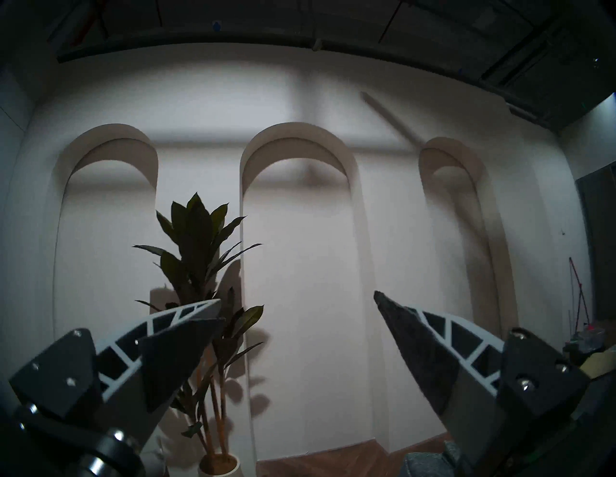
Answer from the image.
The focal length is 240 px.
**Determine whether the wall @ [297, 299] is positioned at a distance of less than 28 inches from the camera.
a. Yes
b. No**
b

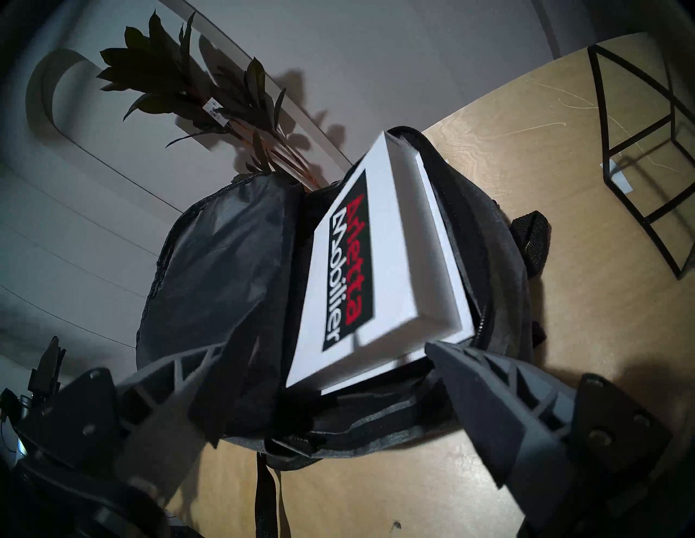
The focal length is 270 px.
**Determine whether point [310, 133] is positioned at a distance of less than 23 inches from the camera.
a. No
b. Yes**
a

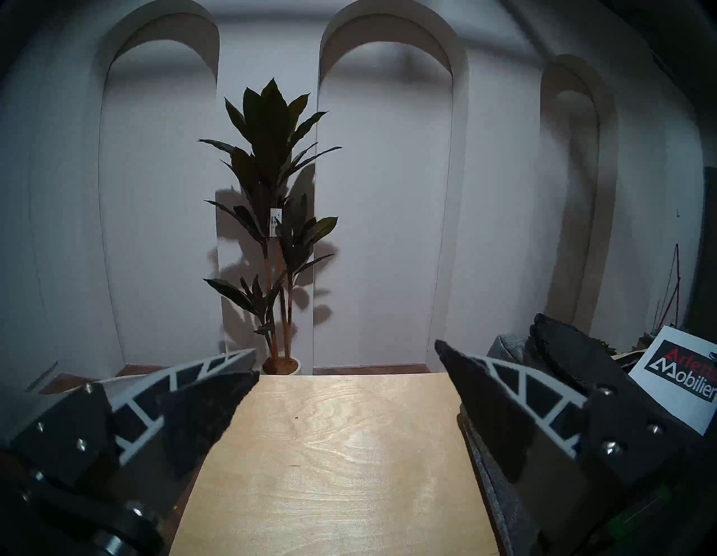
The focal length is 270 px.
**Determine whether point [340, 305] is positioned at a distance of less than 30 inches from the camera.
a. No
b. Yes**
a

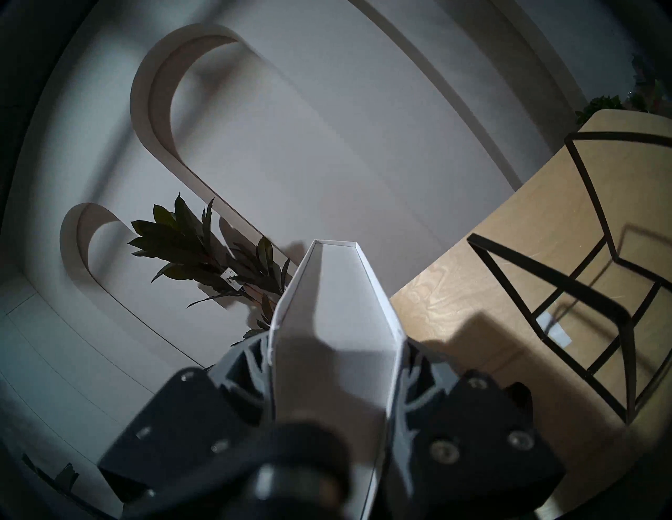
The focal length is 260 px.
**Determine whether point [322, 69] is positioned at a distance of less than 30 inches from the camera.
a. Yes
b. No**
b

